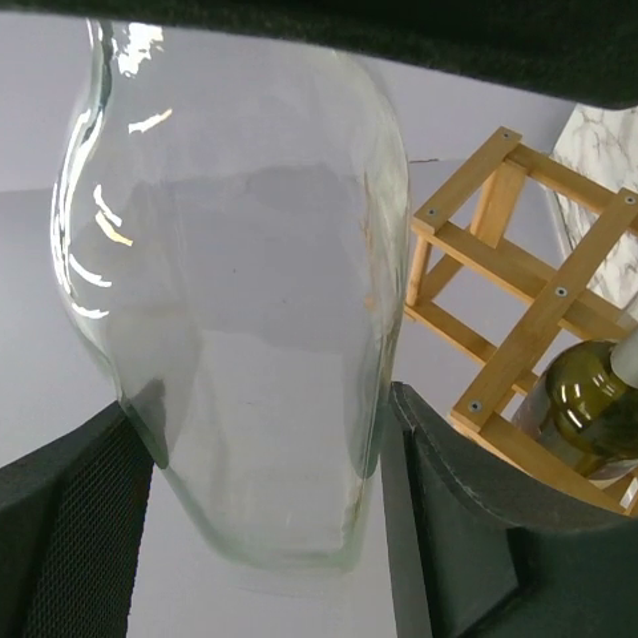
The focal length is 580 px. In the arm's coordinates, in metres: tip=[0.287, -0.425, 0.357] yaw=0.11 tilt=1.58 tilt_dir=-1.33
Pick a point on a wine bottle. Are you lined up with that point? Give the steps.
Wine bottle: pixel (598, 411)
Going straight down, the gripper lands: right of the image
Gap right in the image ≈ 0.167 m (as if seen from straight overhead; perspective puts the point's pixel left of the landing spot)
Gap up in the image ≈ -0.064 m
Image right, in the arm's axes = (cos(yaw), sin(yaw)) = (cos(0.11), sin(0.11)) = (0.994, 0.110)
Image up, in the arm's axes = (-sin(yaw), cos(yaw)) = (-0.110, 0.994)
Move = gap right × image right + gap up × image up = 0.167 × (0.994, 0.110) + (-0.064) × (-0.110, 0.994) = (0.173, -0.045) m
Goal = tip + move = (0.287, -0.425) + (0.173, -0.045) = (0.460, -0.470) m
Distance to move = √(0.173² + (-0.045)²) = 0.179 m
Lined up (within 0.02 m)? 0.179 ≥ 0.02, so no
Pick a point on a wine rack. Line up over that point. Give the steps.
Wine rack: pixel (566, 306)
Going straight down, the gripper lands: right of the image
Gap right in the image ≈ 0.179 m (as if seen from straight overhead; perspective puts the point's pixel left of the landing spot)
Gap up in the image ≈ -0.143 m
Image right, in the arm's axes = (cos(yaw), sin(yaw)) = (cos(0.11), sin(0.11)) = (0.994, 0.110)
Image up, in the arm's axes = (-sin(yaw), cos(yaw)) = (-0.110, 0.994)
Move = gap right × image right + gap up × image up = 0.179 × (0.994, 0.110) + (-0.143) × (-0.110, 0.994) = (0.194, -0.122) m
Goal = tip + move = (0.287, -0.425) + (0.194, -0.122) = (0.481, -0.547) m
Distance to move = √(0.194² + (-0.122)²) = 0.229 m
Lined up before the move (within 0.02 m)? 0.229 ≥ 0.02, so no
